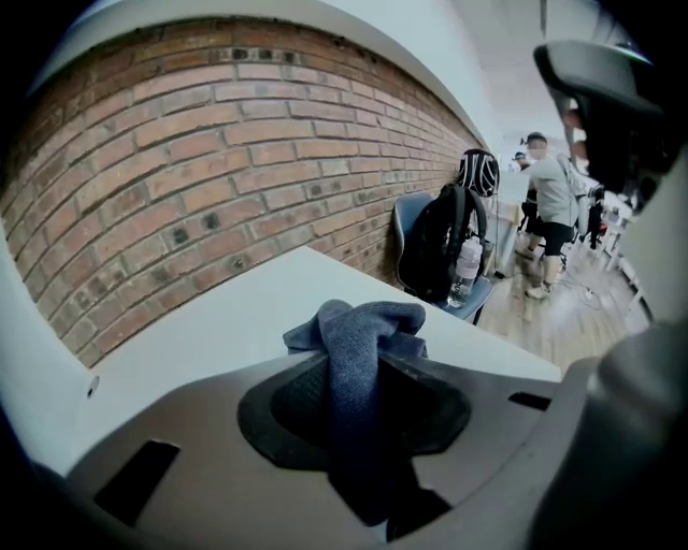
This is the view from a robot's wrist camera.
In the real scene, the backpack at <443, 242> and the brick wall at <214, 173> are separated by 74.6 cm, point to point.
In the real scene, the cloth at <360, 321> and the spot at <213, 189> are separated by 41.1 cm, point to point.
In the real scene, the spot at <248, 235> and the spot at <389, 242> are separated by 64.0 cm, point to point.
In the real scene, the spot at <225, 167> and the spot at <237, 308> are separated by 31.2 cm, point to point.
In the real scene, the spot at <401, 294> and the spot at <211, 183> are separated by 45.2 cm, point to point.
When the cloth at <360, 321> and the spot at <225, 167> are compared by camera distance, the farther is the spot at <225, 167>.
Measured from the camera, the backpack at <443, 242> is 57.8 cm away.
Looking at the brick wall at <214, 173> and the spot at <248, 235>, the one further back is the spot at <248, 235>.
